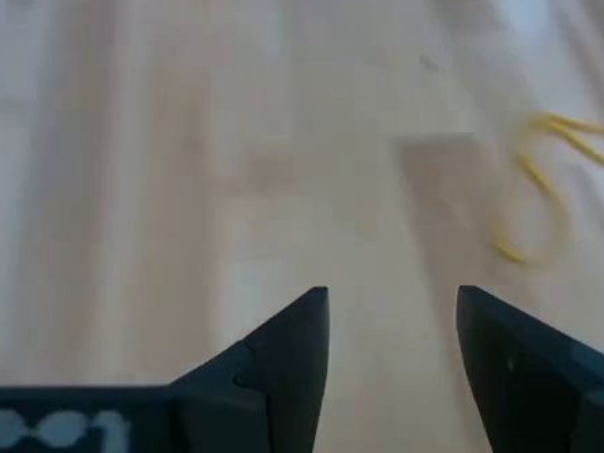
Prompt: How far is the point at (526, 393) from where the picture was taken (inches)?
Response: Approx. 2.7 in.

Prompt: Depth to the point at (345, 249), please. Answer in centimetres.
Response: Approx. 19.5 cm.

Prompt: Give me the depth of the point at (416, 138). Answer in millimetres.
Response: Approx. 221 mm.

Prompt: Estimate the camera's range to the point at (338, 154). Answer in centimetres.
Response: Approx. 21.7 cm.

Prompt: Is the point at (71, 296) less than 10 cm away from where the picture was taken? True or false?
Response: False.

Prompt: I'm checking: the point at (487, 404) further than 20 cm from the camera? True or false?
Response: False.

